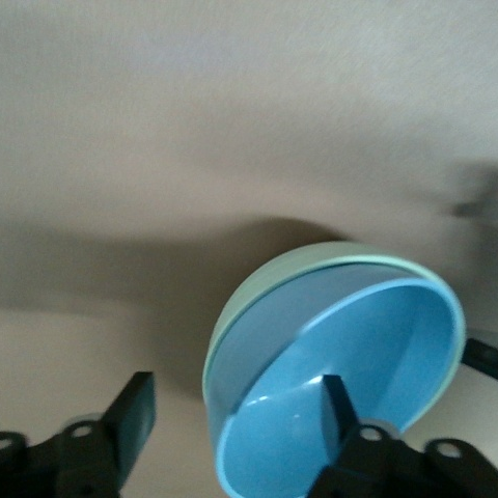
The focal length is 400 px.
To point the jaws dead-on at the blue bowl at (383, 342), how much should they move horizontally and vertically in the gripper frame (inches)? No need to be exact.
3 inches to the right, 0 inches up
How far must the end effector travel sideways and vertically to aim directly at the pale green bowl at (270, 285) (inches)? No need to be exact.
1 inch to the right, 2 inches up
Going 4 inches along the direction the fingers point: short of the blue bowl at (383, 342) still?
no
